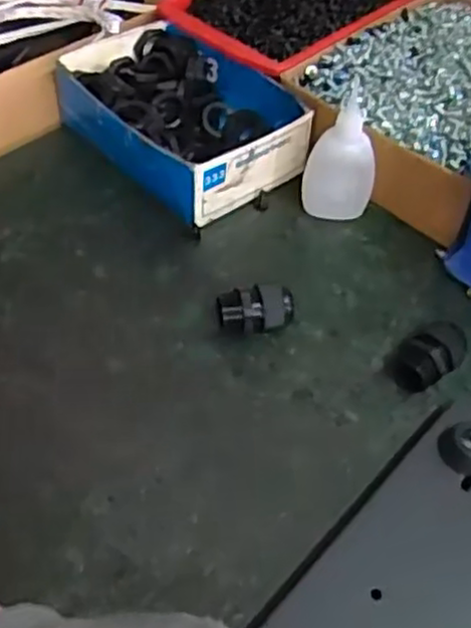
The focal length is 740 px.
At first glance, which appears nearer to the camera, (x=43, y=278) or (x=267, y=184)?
(x=43, y=278)

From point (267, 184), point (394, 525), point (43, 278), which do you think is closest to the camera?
point (394, 525)

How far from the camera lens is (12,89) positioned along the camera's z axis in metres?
0.52

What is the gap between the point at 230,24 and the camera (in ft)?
1.73

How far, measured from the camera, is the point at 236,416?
392 millimetres

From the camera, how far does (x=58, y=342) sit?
413mm

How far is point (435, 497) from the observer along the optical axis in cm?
35.3

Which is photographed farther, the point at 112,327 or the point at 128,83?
the point at 128,83

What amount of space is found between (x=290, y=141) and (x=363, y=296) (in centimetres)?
11.7

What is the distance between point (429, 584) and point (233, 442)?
0.373 ft

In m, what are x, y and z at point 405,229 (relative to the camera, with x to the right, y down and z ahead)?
(0.113, -0.056, 0.484)

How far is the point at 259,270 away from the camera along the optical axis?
0.46 metres

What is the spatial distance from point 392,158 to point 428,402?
16.0cm

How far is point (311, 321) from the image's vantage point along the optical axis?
43.5cm

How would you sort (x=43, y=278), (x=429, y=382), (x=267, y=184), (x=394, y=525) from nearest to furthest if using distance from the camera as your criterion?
(x=394, y=525), (x=429, y=382), (x=43, y=278), (x=267, y=184)

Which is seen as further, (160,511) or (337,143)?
(337,143)

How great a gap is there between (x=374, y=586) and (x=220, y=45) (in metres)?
0.38

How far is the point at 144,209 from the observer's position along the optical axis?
0.49 m

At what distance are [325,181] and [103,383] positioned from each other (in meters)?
0.19

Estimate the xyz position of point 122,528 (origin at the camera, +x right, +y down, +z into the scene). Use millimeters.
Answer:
(-52, 98, 348)

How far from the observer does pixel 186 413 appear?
390 millimetres

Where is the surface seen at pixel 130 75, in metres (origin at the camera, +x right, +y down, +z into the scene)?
(-0.078, -0.175, 0.530)
